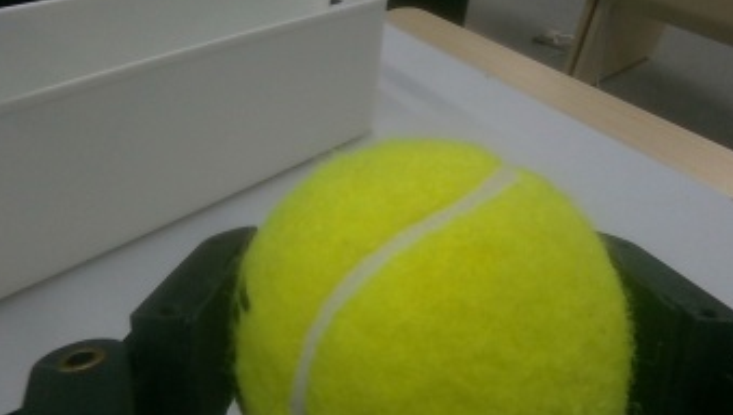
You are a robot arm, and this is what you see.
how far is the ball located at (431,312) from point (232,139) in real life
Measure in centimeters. 22.1 cm
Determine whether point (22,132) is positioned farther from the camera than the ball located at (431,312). yes
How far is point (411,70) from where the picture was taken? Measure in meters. 0.403 m
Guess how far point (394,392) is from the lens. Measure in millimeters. 49 mm
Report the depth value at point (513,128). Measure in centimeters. 34.8 cm
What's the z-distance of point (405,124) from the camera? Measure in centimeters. 34.2 cm
